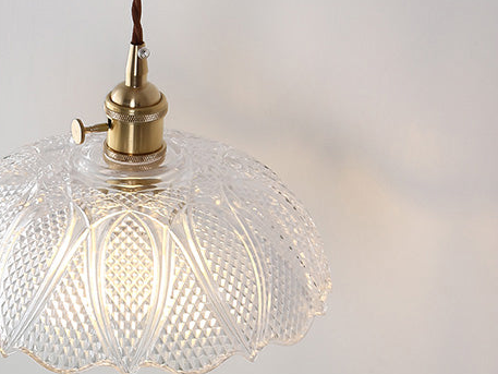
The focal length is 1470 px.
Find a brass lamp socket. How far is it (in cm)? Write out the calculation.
Position in the image: (135, 116)
Endpoints: (134, 165), (137, 45)
Size in the image = sqrt((137 - 134)**2 + (165 - 45)**2) = 120 px
True size ~ 7.2 cm
Distance = focal length * true size / size in the image = 1470 * 7.2 / 120 = 88.2 cm
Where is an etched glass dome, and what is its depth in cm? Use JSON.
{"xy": [129, 258], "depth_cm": 82.2}
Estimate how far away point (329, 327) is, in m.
1.067
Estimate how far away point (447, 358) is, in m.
1.026
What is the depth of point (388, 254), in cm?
102.8
